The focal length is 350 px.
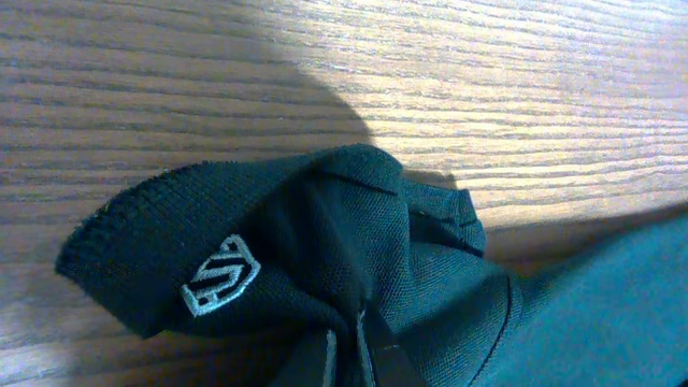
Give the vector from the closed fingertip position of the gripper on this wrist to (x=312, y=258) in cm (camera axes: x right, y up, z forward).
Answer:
(-0.9, 1.6, 0.4)

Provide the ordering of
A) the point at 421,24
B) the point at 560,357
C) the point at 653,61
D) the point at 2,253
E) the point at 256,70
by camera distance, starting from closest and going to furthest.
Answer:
the point at 2,253 < the point at 256,70 < the point at 421,24 < the point at 560,357 < the point at 653,61

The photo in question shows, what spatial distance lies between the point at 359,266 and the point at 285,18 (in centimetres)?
9.0

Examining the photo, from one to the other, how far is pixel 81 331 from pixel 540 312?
18.4 cm

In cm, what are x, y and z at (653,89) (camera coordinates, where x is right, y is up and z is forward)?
(21.2, 7.3, 24.0)

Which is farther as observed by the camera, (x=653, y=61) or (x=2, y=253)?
(x=653, y=61)

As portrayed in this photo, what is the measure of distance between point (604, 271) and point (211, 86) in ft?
0.741

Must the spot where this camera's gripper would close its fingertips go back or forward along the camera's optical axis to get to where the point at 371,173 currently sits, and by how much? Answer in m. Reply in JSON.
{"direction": "forward", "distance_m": 0.019}

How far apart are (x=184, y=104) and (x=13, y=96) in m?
0.041

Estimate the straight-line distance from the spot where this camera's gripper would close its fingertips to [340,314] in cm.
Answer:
0.2

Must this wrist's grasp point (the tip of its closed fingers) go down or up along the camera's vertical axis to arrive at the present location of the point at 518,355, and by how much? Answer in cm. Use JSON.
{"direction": "down", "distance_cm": 4.2}

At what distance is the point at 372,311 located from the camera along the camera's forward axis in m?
0.083

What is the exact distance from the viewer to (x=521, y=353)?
16.5cm

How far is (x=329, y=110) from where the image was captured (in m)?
0.132

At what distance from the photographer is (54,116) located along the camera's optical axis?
95 millimetres

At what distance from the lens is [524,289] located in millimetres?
167

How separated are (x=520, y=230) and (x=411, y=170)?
76 millimetres

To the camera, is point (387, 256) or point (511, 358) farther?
point (511, 358)

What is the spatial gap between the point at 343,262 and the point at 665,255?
25.7cm

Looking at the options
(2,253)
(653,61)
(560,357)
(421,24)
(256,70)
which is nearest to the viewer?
(2,253)

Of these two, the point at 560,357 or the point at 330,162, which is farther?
the point at 560,357

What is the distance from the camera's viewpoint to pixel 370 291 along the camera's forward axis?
11.5 centimetres

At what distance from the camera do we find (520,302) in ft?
0.526

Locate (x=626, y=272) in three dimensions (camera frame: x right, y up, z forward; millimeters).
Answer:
(172, -48, 213)

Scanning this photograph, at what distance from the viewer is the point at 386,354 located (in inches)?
2.48

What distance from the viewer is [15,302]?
9.3 cm

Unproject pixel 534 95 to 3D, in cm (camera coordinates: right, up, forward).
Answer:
(9.9, 5.3, 18.4)
